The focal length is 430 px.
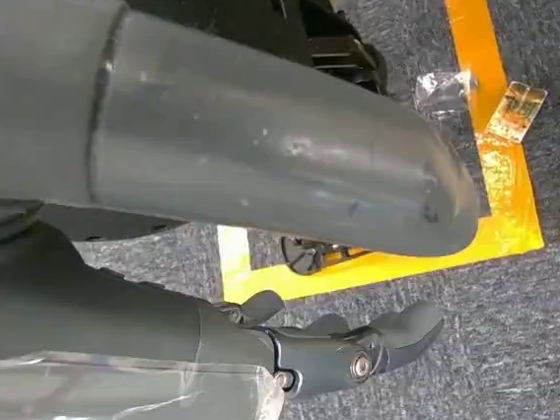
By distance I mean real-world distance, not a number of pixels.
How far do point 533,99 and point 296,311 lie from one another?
0.49 m

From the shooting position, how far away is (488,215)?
58.0 centimetres

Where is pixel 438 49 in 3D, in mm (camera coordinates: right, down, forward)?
(254, -258, 663)

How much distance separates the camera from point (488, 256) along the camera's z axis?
0.57 metres

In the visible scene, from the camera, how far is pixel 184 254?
2.742 feet

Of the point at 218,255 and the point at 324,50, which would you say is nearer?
the point at 324,50

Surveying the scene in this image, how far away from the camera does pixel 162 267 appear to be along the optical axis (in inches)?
33.70

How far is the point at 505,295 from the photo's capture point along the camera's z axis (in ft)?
1.81

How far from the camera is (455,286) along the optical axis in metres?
0.59

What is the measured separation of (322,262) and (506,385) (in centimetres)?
31.2

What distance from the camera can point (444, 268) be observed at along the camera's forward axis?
0.60 metres

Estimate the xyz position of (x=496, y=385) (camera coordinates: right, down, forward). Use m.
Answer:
(0.291, 0.236, 0.538)

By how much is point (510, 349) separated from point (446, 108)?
0.36 meters

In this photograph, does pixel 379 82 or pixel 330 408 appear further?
pixel 330 408

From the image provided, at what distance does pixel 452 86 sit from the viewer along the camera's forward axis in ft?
2.10

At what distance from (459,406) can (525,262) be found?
0.714 feet

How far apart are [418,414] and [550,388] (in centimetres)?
17.9

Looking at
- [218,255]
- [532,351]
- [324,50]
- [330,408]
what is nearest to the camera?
[324,50]

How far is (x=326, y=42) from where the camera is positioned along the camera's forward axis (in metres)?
0.25

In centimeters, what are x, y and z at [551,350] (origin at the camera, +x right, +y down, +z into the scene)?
(35.3, 18.4, 51.4)

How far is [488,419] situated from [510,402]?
0.122 feet

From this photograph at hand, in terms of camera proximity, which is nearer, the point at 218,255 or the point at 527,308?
the point at 527,308

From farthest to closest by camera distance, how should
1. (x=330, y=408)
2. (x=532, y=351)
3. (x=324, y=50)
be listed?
(x=330, y=408) → (x=532, y=351) → (x=324, y=50)
